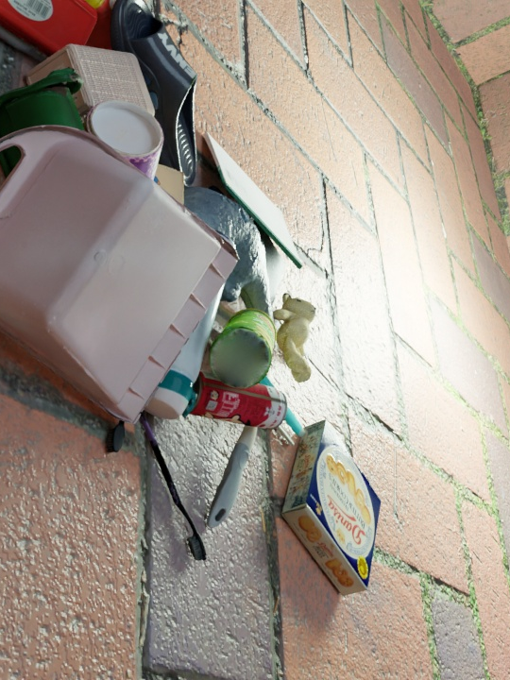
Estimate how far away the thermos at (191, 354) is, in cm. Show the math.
Edges: (229, 242), (160, 419)
Real size across the view: about 21.8 cm
Size in the image = sqrt((229 - 160)^2 + (419 - 242)^2) = 190 px
Focal length: about 870 px
Depth = focal length * real size / size in the image = 870 * 21.8 / 190 = 99.8 cm
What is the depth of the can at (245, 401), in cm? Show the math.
Edges: (196, 392), (287, 410)
Real size across the view: about 11.2 cm
Size in the image = sqrt((287 - 196)^2 + (410 - 392)^2) = 93 px
Depth = focal length * real size / size in the image = 870 * 11.2 / 93 = 104.8 cm
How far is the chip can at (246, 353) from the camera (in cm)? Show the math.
Edges: (243, 309), (243, 388)
Real size across the view: about 9.8 cm
Size in the image = 388 - 309 = 79 px
Depth = focal length * real size / size in the image = 870 * 9.8 / 79 = 107.9 cm
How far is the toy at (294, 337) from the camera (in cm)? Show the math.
Edges: (300, 298), (294, 379)
Real size across the view: about 12.1 cm
Size in the image = sqrt((300 - 294)^2 + (379 - 298)^2) = 81 px
Depth = focal length * real size / size in the image = 870 * 12.1 / 81 = 130.0 cm
